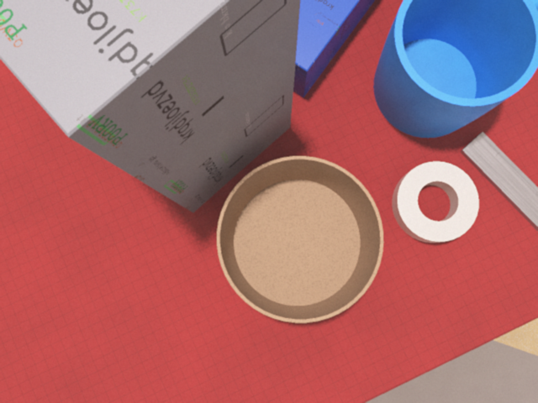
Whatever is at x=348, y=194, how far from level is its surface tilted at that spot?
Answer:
84°
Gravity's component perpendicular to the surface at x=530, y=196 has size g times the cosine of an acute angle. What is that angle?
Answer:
0°
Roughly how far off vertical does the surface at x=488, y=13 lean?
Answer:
2°
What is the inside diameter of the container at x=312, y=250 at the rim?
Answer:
0.110 meters
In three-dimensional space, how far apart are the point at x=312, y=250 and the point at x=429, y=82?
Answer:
0.171 meters
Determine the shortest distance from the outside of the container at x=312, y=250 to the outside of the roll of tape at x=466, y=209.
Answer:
0.028 meters
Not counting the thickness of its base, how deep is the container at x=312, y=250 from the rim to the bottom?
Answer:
0.059 meters
